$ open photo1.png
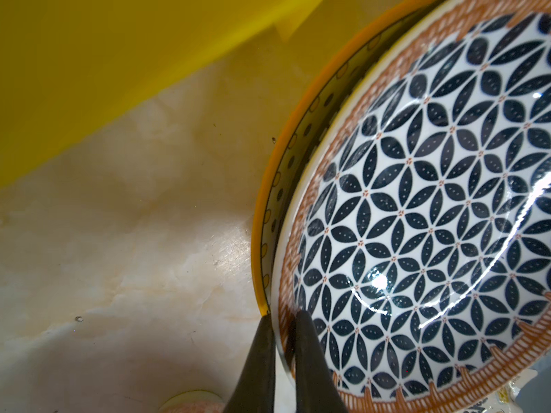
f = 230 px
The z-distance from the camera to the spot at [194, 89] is 0.105 m.
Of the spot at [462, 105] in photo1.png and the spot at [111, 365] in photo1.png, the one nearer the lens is the spot at [462, 105] in photo1.png.
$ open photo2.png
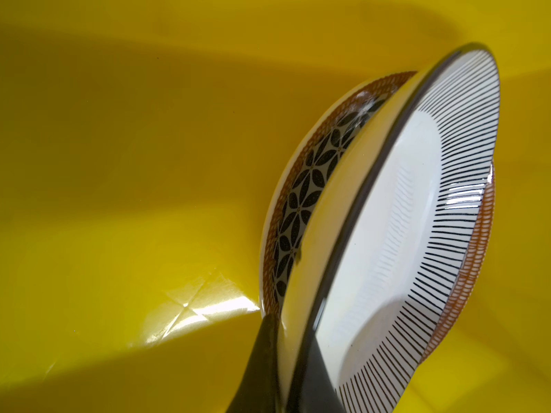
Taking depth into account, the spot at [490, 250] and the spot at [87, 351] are 0.299 m apart.
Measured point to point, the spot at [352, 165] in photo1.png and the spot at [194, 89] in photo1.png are 0.079 m apart.
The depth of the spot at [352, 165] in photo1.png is 0.103 m.
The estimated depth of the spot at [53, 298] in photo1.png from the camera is 0.124 m.
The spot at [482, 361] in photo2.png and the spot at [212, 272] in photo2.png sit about 0.237 m from each other.
